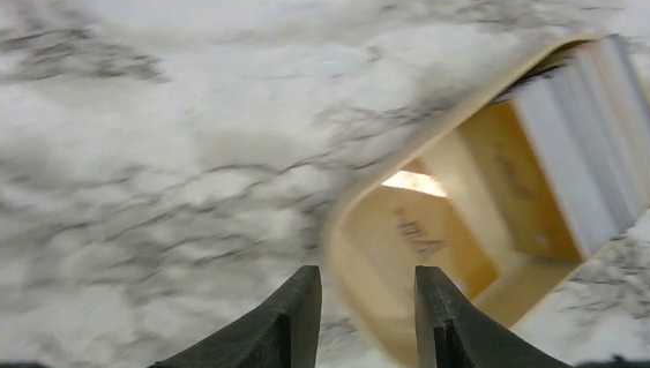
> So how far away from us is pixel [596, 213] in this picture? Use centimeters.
22.1cm
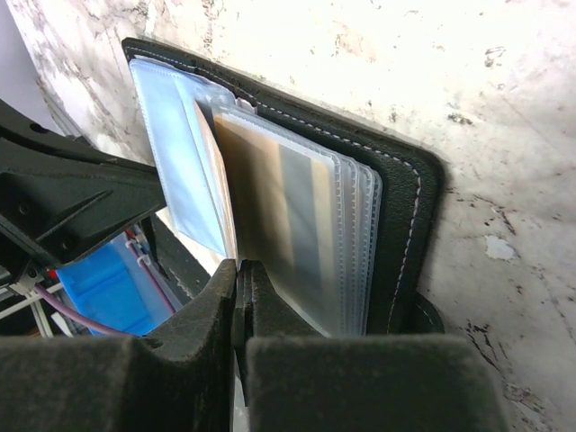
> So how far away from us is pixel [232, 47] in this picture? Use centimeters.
12.2cm
